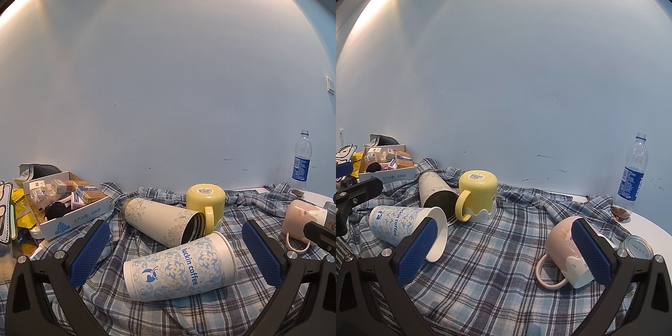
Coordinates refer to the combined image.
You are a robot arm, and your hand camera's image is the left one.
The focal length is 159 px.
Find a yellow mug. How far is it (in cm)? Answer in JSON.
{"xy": [206, 201], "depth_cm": 29.5}
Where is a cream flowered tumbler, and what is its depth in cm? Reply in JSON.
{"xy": [163, 222], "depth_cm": 25.8}
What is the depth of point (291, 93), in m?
0.459
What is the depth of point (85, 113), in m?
0.408
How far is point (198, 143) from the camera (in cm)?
48.1
